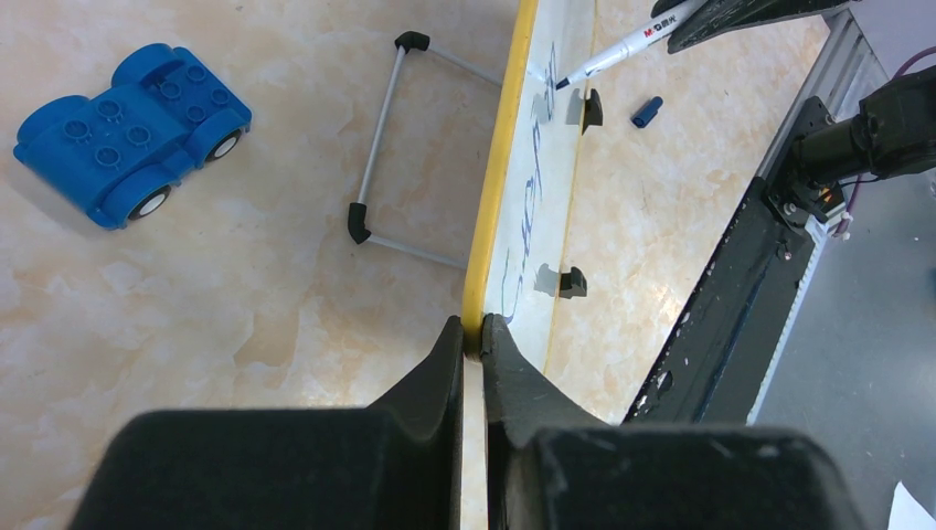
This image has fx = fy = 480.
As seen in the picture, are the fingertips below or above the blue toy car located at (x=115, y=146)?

below

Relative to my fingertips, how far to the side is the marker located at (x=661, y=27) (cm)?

right 8.4 cm

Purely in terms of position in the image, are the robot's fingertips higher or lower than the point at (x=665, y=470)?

higher

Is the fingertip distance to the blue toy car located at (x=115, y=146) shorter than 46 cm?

yep

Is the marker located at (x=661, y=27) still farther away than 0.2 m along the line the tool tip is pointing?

nope

